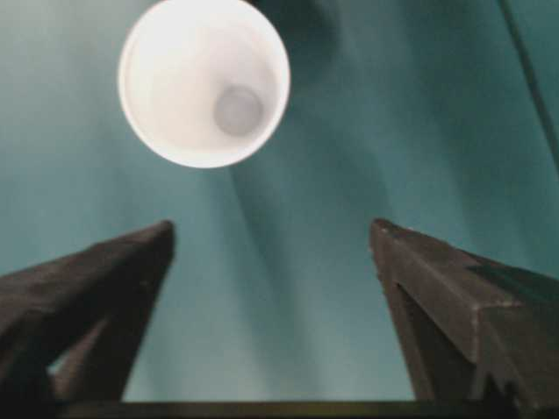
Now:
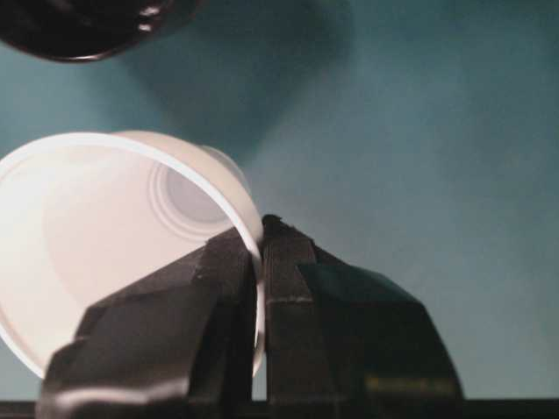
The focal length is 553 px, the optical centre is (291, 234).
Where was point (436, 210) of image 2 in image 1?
[401, 143]
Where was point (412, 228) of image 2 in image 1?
[383, 157]
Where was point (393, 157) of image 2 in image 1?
[368, 101]
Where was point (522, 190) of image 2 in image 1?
[463, 129]
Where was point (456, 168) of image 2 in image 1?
[413, 111]
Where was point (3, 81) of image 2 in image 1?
[112, 45]
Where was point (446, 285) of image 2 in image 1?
[411, 206]
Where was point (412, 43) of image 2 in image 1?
[379, 24]
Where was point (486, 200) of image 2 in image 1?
[437, 135]
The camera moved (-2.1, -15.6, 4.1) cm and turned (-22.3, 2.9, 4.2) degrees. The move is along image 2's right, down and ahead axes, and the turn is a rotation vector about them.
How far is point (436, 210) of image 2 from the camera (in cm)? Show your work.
Same point in image 1: (401, 143)
Lens distortion: small
With the camera's turn undone = (401, 143) rotated by (22.3, -2.9, -4.2) degrees = (370, -113)
Shift in y = -113 − 210 = -323 px
Pixels from centre = -113 − 234 = -347 px
Depth = (focal length × move down − pixels from centre × move ahead) / shift = (553 × (-15.6) − (-347) × 4.1) / (-323) = (-8626.8 − (-1422.7)) / (-323) = -7204.1 / (-323) = 22.3 cm
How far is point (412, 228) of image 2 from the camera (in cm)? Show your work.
Same point in image 1: (383, 157)
Lens distortion: small
With the camera's turn undone = (383, 157) rotated by (22.3, -2.9, -4.2) degrees = (350, -93)
Shift in y = -93 − 228 = -321 px
Pixels from centre = -93 − 234 = -327 px
Depth = (focal length × move down − pixels from centre × move ahead) / shift = (553 × (-15.6) − (-327) × 4.1) / (-321) = (-8626.8 − (-1340.7)) / (-321) = -7286.1 / (-321) = 22.7 cm
